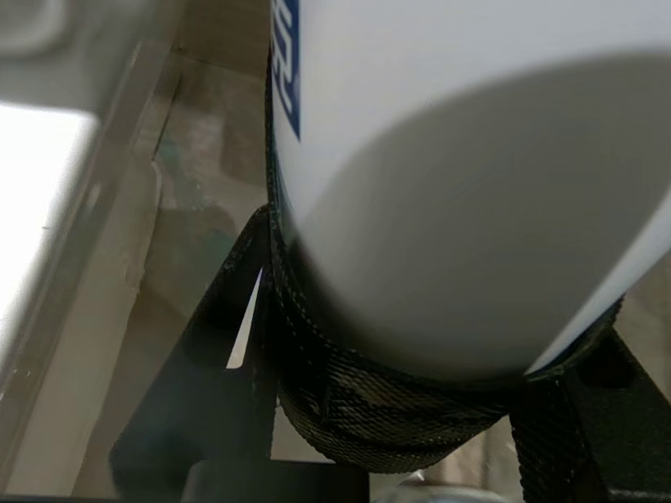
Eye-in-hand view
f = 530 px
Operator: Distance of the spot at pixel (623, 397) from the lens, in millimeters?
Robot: 78 millimeters
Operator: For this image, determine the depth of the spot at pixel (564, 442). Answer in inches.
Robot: 3.0 inches
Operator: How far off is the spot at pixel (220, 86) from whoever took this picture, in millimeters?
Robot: 646 millimeters
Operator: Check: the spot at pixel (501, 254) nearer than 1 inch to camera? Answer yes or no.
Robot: no
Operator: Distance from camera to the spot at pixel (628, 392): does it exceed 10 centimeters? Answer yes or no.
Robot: no
